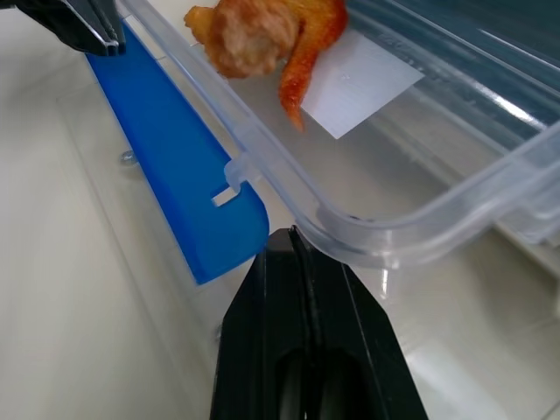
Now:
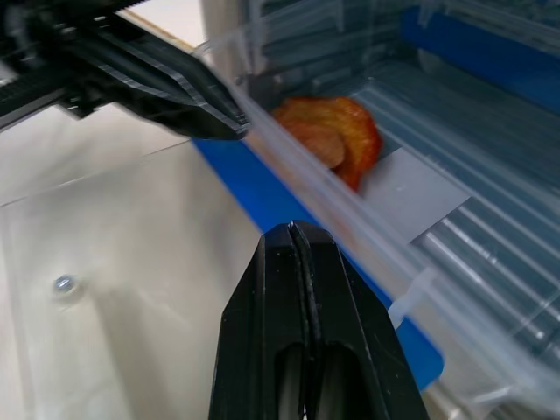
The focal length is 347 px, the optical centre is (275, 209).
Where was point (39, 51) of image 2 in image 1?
out of view
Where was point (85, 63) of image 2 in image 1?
out of view
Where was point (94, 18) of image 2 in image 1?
out of view
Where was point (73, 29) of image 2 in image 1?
out of view
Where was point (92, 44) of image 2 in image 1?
out of view
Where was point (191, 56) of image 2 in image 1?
out of view
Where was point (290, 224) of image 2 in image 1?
on the gripper
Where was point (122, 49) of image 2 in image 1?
out of view
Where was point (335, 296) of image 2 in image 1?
on the gripper
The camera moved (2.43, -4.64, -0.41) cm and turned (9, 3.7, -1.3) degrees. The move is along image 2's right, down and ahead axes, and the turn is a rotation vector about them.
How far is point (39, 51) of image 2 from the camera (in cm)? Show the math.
In image 1: out of view, so can't triangulate
Depth: about 11.4 cm
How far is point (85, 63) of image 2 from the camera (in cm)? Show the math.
In image 1: out of view, so can't triangulate
Depth: about 11.6 cm
